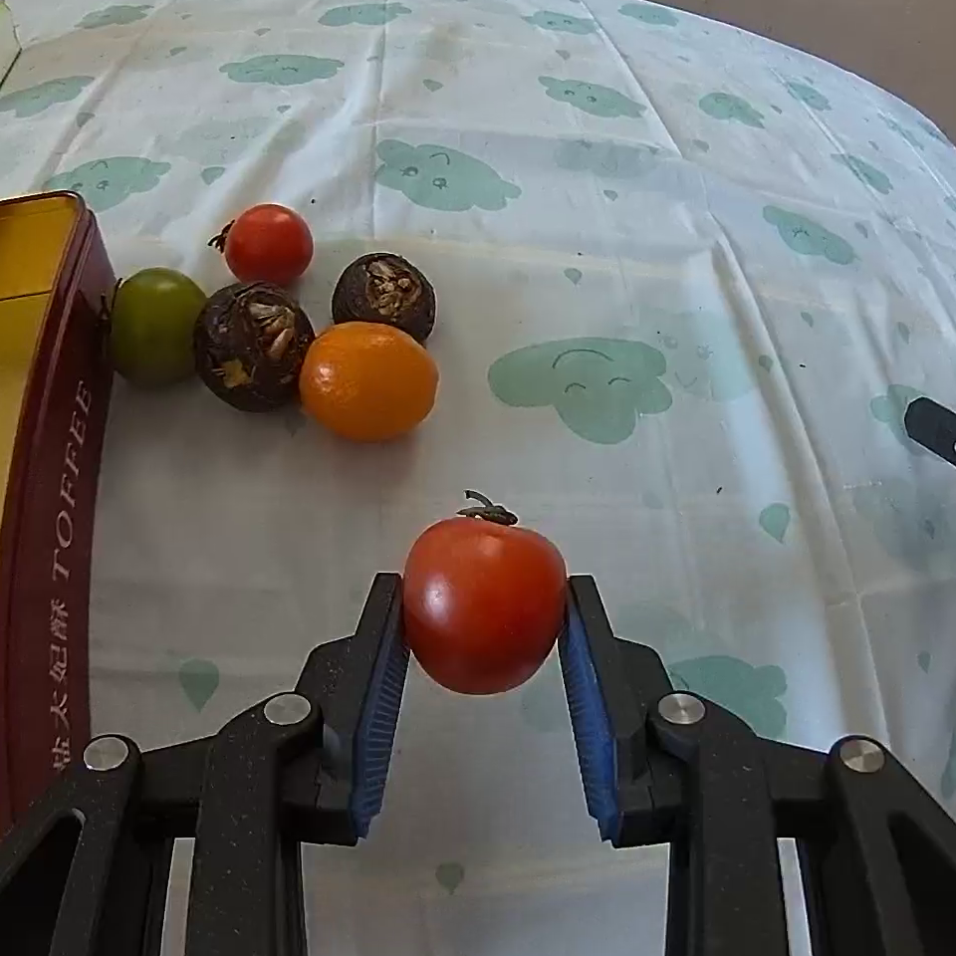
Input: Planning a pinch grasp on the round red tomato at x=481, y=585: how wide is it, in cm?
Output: About 3.1 cm.
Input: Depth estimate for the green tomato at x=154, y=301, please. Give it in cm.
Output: About 16.0 cm.
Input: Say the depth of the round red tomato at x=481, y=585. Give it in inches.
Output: About 4.1 in.
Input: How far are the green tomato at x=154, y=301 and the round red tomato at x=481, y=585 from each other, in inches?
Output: About 5.1 in.
